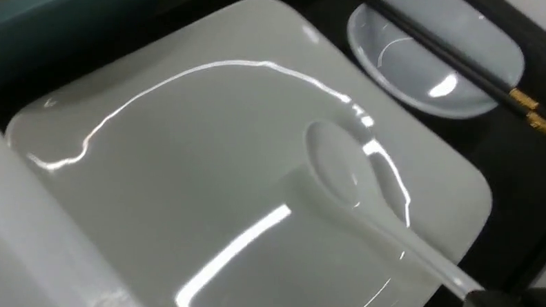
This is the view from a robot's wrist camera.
1. In terms of depth, which comes first from the camera: pixel 471,285 or pixel 529,115?
pixel 471,285
2. How far would I have to move to get from pixel 190,109 to pixel 210,259 in a straight line?
roughly 10.7 cm
3. Depth-wise, how much farther is pixel 149,17 than pixel 210,259?
roughly 10.2 cm
4. What depth would a depth sensor at the camera report for pixel 218,147?
roughly 39.9 cm
5. Is the gap between the camera and pixel 402,226 smaller than 20 cm? True or false?
false
6. Find the distance between pixel 190,109 and the camera.
roughly 40.9 cm
